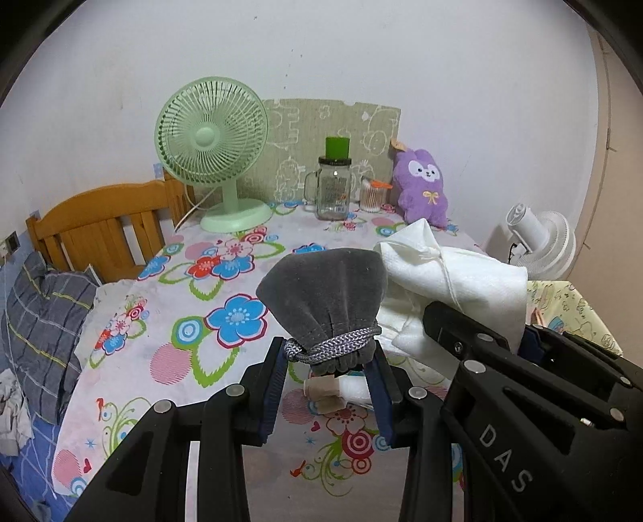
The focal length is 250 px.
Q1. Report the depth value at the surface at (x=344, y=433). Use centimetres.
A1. 18.9 centimetres

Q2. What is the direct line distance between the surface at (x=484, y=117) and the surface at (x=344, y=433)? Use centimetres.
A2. 85.3 centimetres

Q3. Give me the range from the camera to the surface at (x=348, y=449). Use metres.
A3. 0.177 metres

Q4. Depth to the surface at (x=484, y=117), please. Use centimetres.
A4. 51.0 centimetres

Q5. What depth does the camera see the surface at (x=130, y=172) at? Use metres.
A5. 0.510 metres

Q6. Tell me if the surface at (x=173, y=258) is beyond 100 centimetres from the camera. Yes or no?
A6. no

